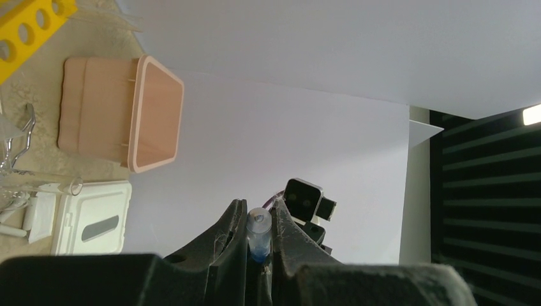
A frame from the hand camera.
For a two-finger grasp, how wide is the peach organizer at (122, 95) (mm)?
My estimate is 171 mm.
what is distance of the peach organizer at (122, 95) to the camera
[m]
That's 0.462 m.
